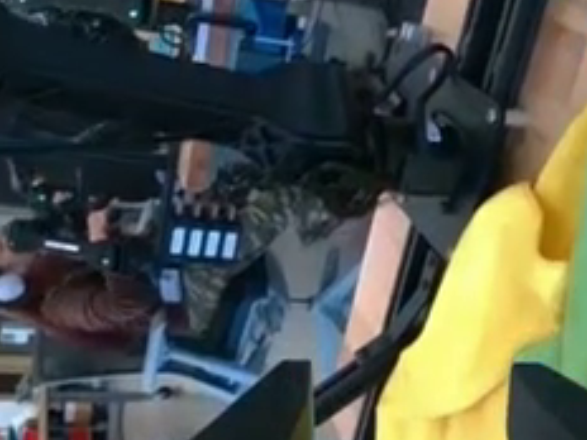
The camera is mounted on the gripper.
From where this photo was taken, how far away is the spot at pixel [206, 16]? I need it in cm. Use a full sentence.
Seen from the camera, the spot at pixel [206, 16] lies at a depth of 184.2 centimetres.
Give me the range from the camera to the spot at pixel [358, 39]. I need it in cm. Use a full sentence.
The distance from the camera to the spot at pixel [358, 39] is 292.3 centimetres.
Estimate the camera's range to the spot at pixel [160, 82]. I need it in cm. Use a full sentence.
Relative to the camera, the spot at pixel [160, 82] sits at a depth of 52.7 centimetres.
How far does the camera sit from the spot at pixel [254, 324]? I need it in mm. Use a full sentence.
From where the picture was taken, the spot at pixel [254, 324] is about 2430 millimetres away.
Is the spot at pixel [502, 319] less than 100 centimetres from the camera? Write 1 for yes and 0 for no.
1
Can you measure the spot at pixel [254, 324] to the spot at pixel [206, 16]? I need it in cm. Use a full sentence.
In the real scene, the spot at pixel [254, 324] and the spot at pixel [206, 16] are separated by 96.0 centimetres, point to point.
